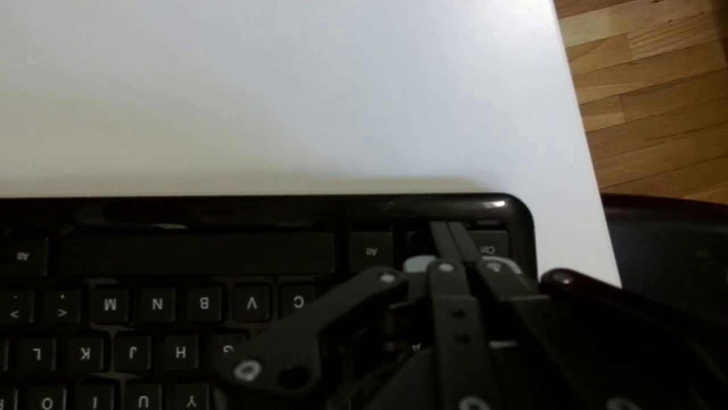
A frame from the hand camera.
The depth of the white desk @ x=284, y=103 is 18.9 cm.
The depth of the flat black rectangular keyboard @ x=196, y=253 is 17.3 cm.
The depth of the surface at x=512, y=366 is 8.9 cm.
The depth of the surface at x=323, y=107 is 18.9 cm.
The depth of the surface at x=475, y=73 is 19.0 cm.
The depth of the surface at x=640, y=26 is 90.7 cm.
